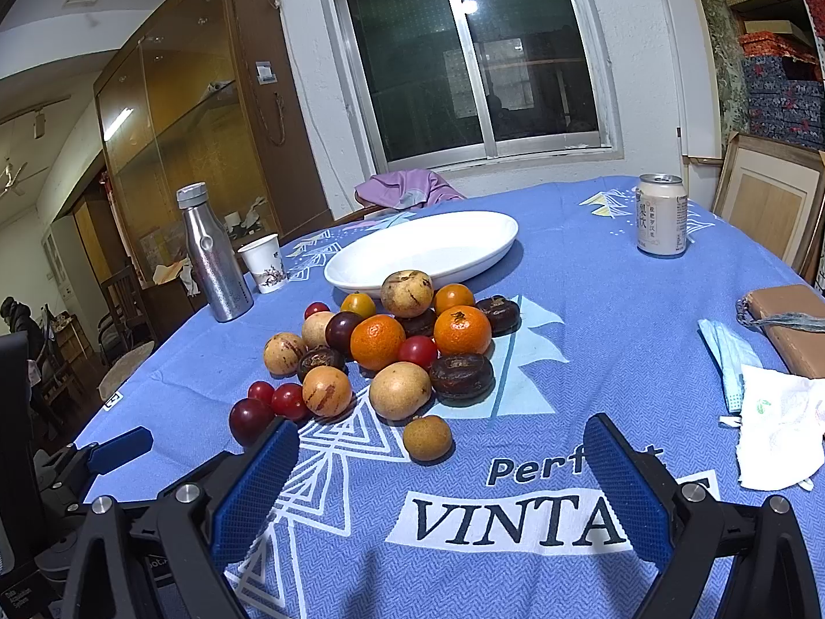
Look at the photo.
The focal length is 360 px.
Prompt: Would the longan have to move leftward in the image to sit directly above or below the face mask?
Response: No

Prompt: On which side should I place a label so it stays clear of the face mask, left or right?
Response: Left

